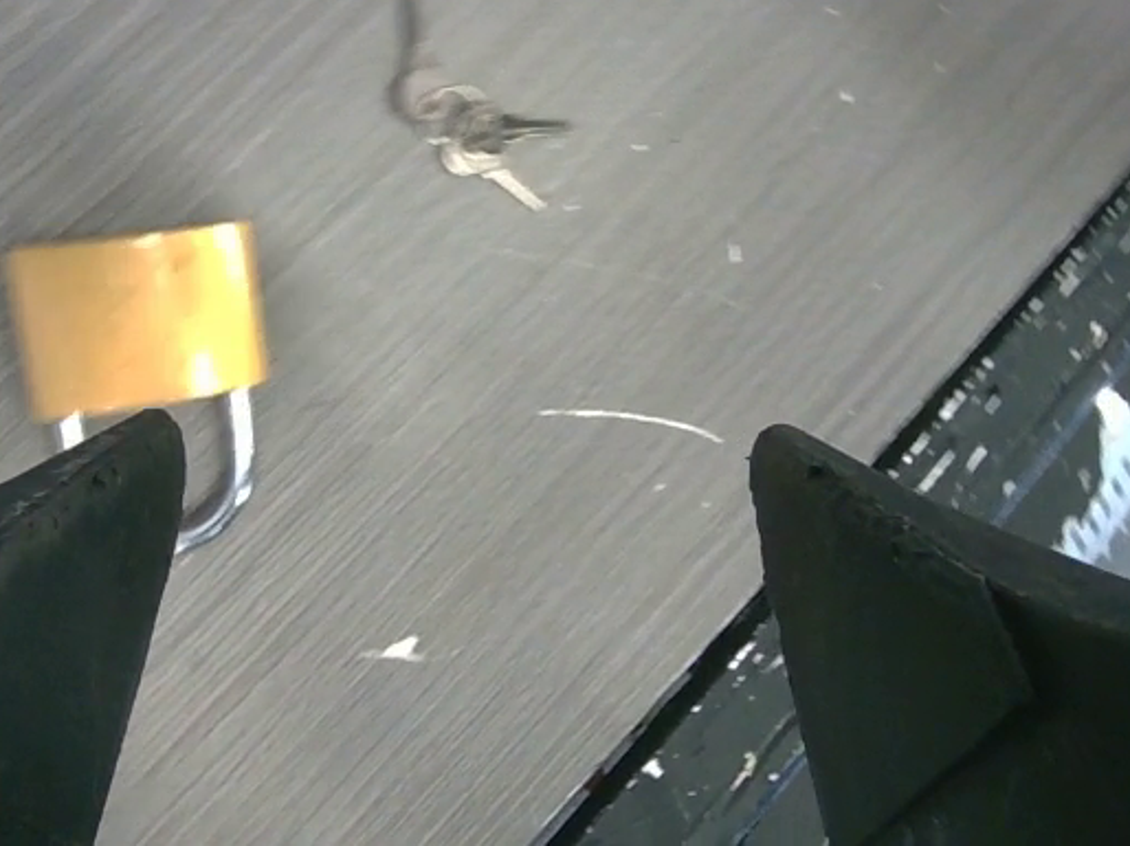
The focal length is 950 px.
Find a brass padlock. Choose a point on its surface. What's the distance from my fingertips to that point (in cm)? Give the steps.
Where the fingertips would meet: at (460, 438), depth: about 14.9 cm
Brass padlock: at (137, 308), depth: about 27.1 cm
Forward = object depth - fingertip depth = 27.1 - 14.9 = 12.2 cm
Right of the fingertips: about -9.4 cm
Down from the fingertips: about -2.2 cm
Distance = sqrt(forward^2 + right^2 + down^2) = sqrt(12.2^2 + (-9.4)^2 + (-2.2)^2) = 15.6 cm
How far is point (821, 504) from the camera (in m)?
0.118
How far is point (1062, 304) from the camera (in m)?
0.428
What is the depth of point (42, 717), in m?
0.101
